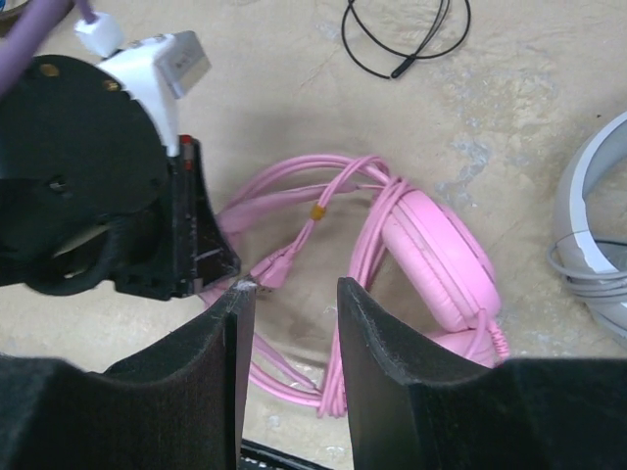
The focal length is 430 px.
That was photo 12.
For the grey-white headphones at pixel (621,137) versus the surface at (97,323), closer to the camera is the grey-white headphones at pixel (621,137).
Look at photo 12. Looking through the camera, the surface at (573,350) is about 33.4 cm away.
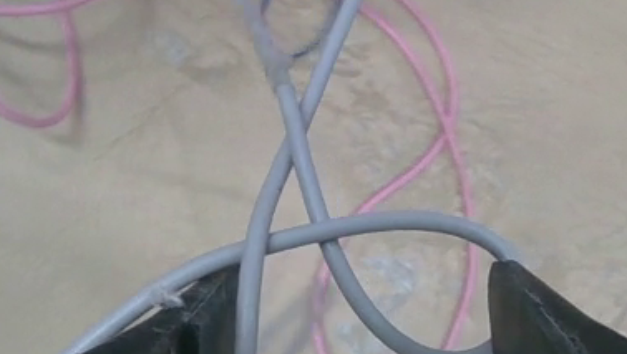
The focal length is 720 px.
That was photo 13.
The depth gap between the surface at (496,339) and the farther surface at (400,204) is 23.9 cm.
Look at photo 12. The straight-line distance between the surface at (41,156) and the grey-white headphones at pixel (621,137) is 33.9 cm.
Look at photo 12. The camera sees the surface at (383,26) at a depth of 35.9 cm.
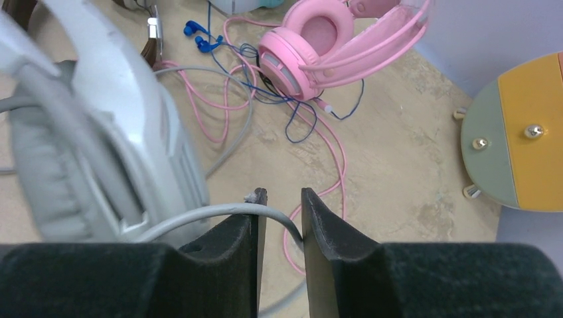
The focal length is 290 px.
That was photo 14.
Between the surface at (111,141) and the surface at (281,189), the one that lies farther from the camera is the surface at (281,189).
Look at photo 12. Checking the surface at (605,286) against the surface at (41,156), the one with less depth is the surface at (41,156).
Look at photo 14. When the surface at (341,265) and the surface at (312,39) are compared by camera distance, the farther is the surface at (312,39).
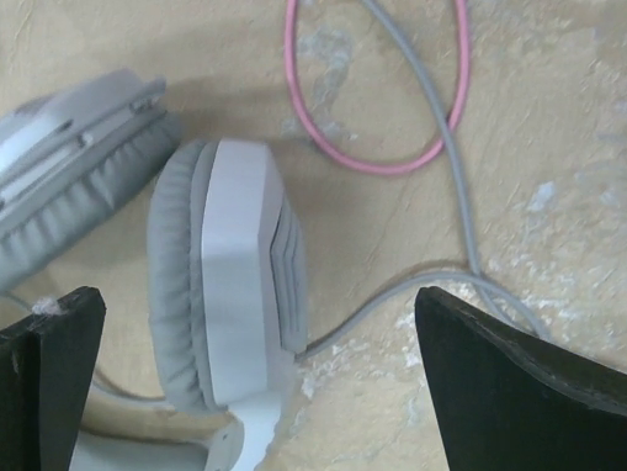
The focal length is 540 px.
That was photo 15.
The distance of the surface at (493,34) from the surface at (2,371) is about 24.2 cm.
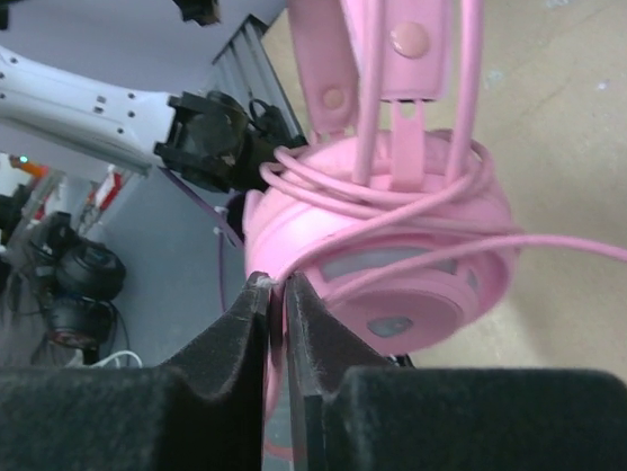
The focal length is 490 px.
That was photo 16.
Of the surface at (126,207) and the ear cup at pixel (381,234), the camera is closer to the ear cup at pixel (381,234).
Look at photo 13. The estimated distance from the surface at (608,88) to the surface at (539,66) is 4.7 cm.
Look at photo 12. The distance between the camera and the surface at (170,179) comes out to 23.7 cm.
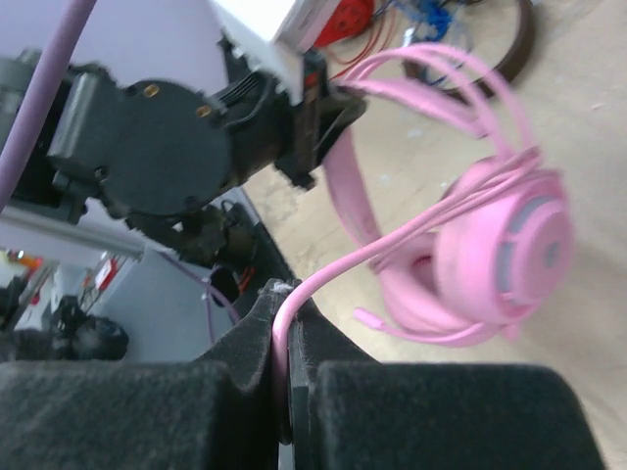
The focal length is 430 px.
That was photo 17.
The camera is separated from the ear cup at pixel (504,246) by 24.1 cm.
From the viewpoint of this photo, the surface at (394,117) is 57.4 cm away.
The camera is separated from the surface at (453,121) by 26.8 cm.
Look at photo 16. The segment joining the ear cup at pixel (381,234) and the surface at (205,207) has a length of 50.9 cm.
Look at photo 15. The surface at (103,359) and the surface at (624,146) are 28.3 cm apart.
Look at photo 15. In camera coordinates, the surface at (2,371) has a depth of 8.7 cm.
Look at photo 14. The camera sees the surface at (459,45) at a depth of 54.4 cm.
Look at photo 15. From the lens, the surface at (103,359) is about 28.6 cm away.
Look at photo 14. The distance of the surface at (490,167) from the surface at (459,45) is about 24.2 cm.
